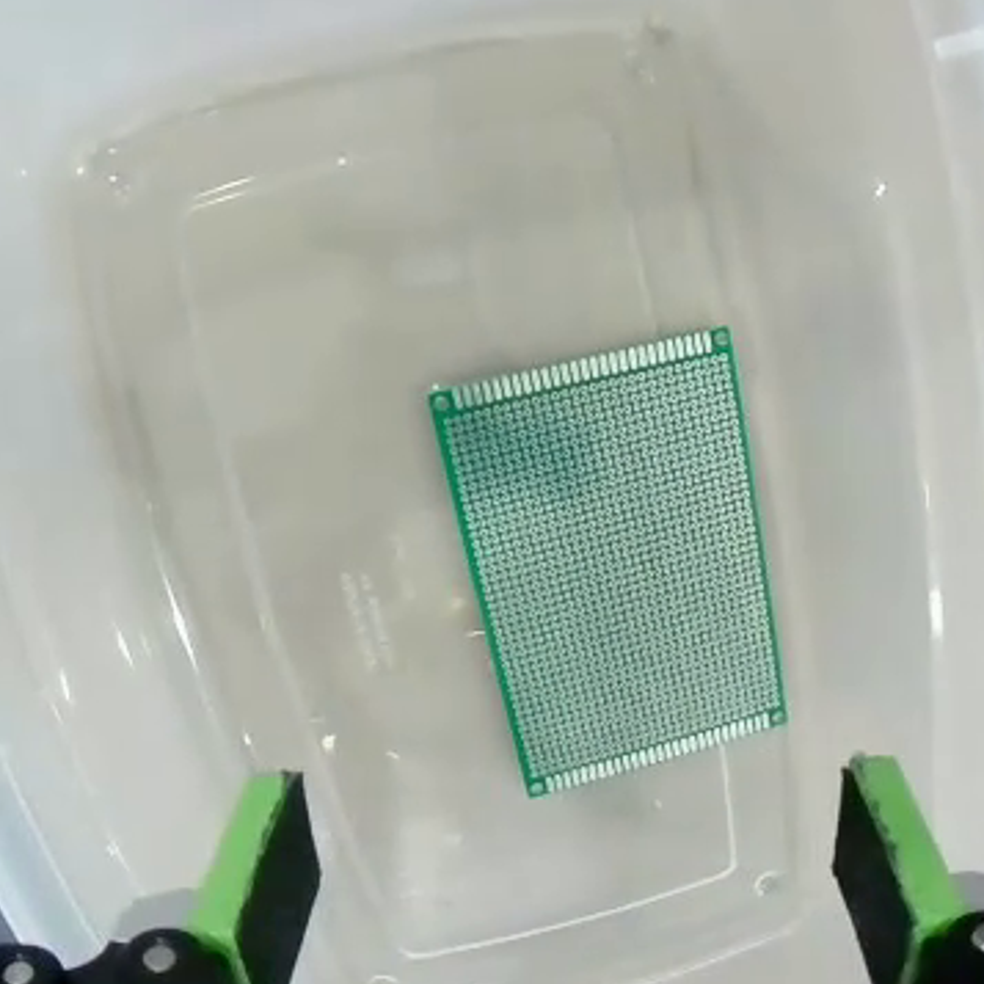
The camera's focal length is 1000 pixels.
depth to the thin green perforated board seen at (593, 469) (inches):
10.1
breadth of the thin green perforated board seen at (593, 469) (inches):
3.0
